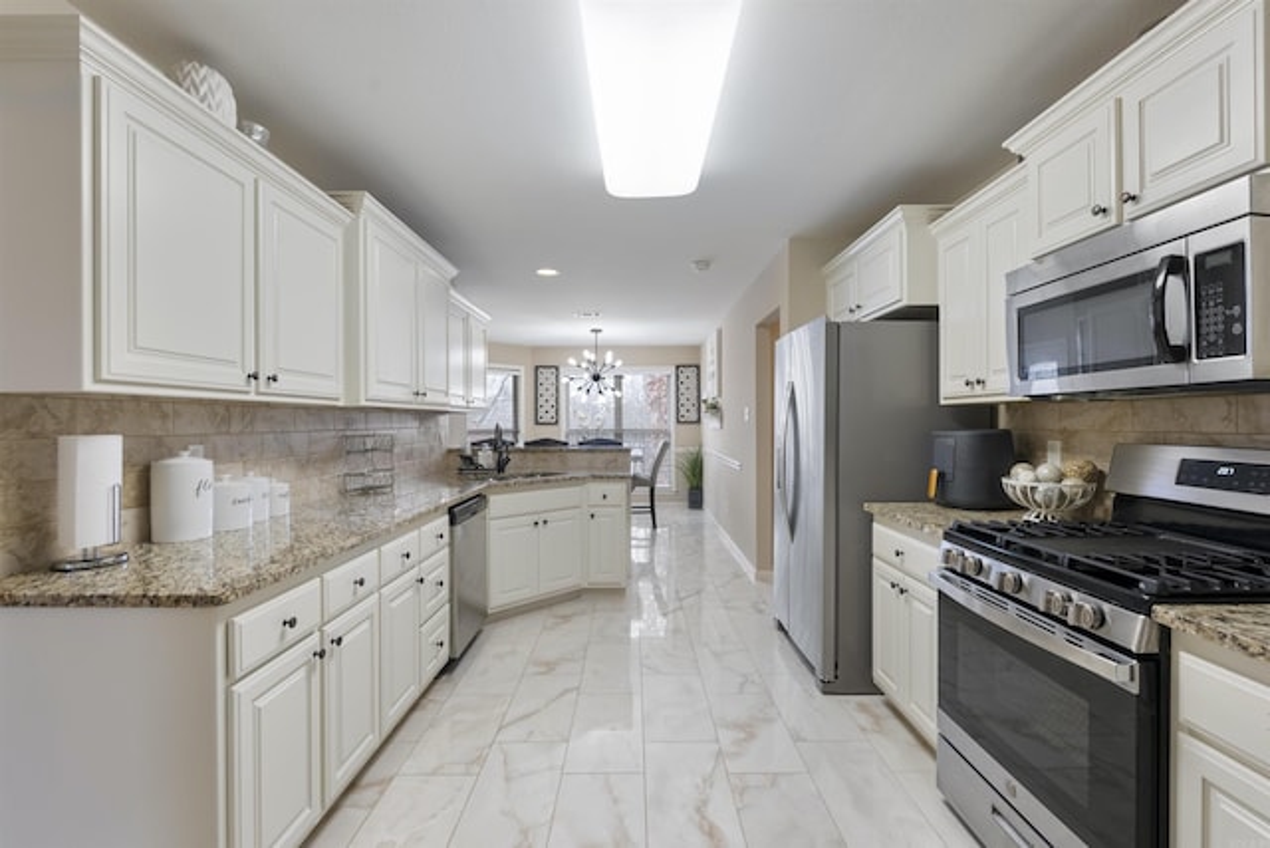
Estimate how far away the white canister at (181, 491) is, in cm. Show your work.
Edges: (184, 450), (184, 542)
Real size ≈ 28.8 cm
Size in the image = 542 - 450 = 92 px
Focal length ≈ 590 px
Depth = focal length · real size / size in the image = 590 · 28.8 / 92 = 184.7 cm
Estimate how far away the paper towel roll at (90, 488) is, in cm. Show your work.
Edges: (90, 434), (90, 549)
Real size ≈ 28.9 cm
Size in the image = 549 - 434 = 115 px
Depth = focal length · real size / size in the image = 590 · 28.9 / 115 = 148.3 cm
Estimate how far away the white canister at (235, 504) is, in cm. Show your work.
Edges: (231, 476), (231, 531)
Real size ≈ 19.3 cm
Size in the image = 531 - 476 = 55 px
Depth = focal length · real size / size in the image = 590 · 19.3 / 55 = 207.0 cm
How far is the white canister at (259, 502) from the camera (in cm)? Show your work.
Edges: (257, 475), (265, 522)
Real size ≈ 18.3 cm
Size in the image = √((265 - 257)² + (522 - 475)²) = 48 px
Depth = focal length · real size / size in the image = 590 · 18.3 / 48 = 224.9 cm
